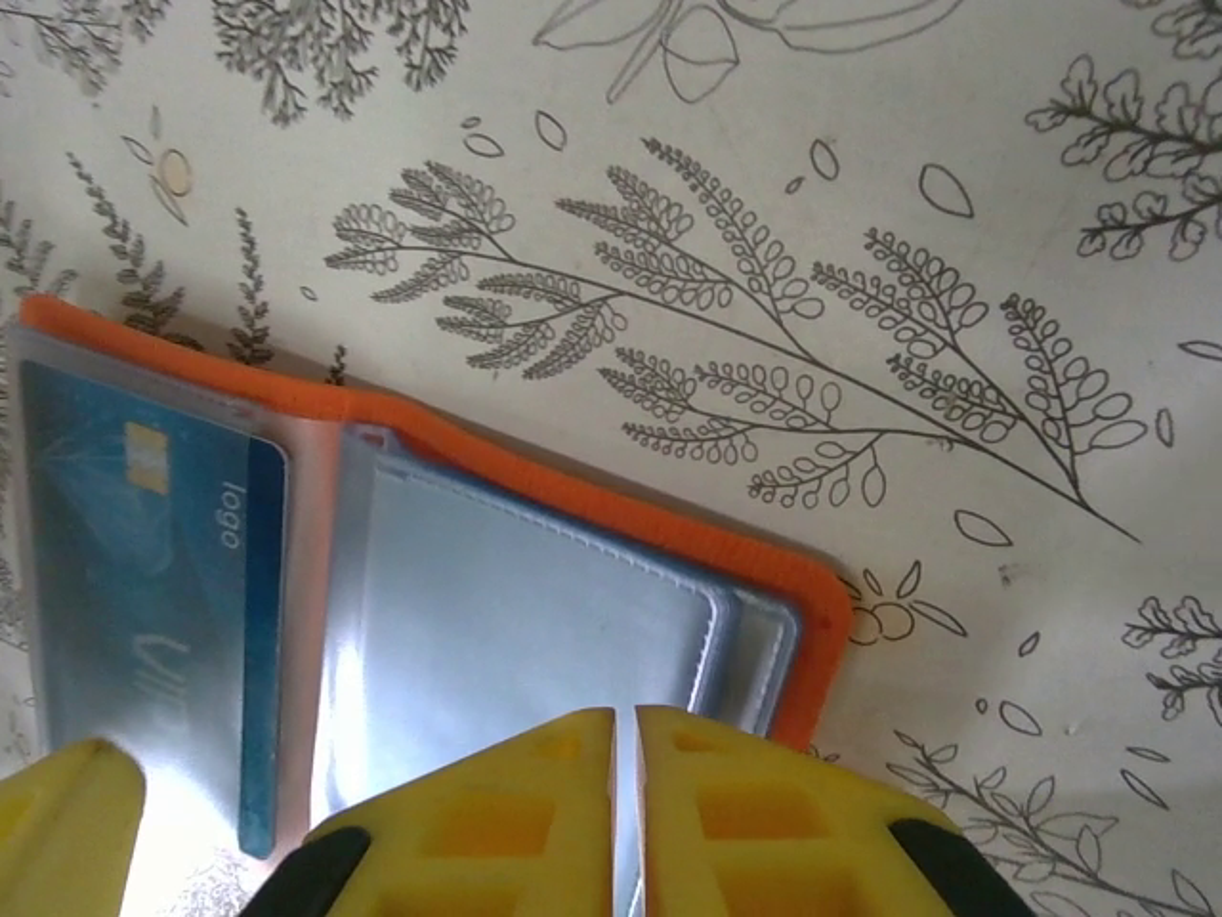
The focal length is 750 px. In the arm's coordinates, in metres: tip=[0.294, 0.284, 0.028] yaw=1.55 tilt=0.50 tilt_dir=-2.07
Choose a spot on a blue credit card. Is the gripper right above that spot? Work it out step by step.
Blue credit card: at (155, 501)
Where the gripper would land: (669, 686)
Error right in the picture ≈ -0.082 m
Error up in the picture ≈ 0.023 m
Picture right, in the arm's axes = (cos(yaw), sin(yaw)) = (cos(1.55), sin(1.55)) = (0.021, 1.000)
Picture up, in the arm's axes = (-sin(yaw), cos(yaw)) = (-1.000, 0.021)
Move = error right * picture right + error up * picture up = -0.082 * (0.021, 1.000) + 0.023 * (-1.000, 0.021) = (-0.025, -0.082) m
New position = tip + move = (0.294, 0.284) + (-0.025, -0.082) = (0.269, 0.202) m
Distance to move = sqrt((-0.025)^2 + (-0.082)^2) = 0.086 m
Lined up (within 0.02 m)? 0.086 >= 0.02, so no
